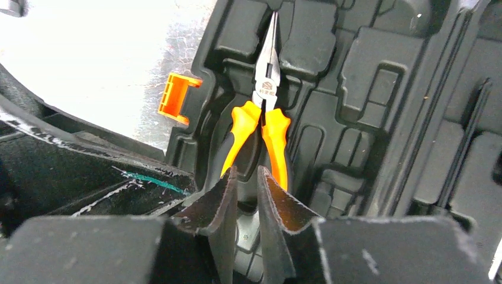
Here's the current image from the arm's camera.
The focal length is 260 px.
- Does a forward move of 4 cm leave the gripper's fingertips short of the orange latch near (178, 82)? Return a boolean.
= true
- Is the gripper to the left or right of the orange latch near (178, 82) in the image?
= right
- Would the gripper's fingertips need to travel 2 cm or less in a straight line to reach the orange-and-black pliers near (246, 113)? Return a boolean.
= false
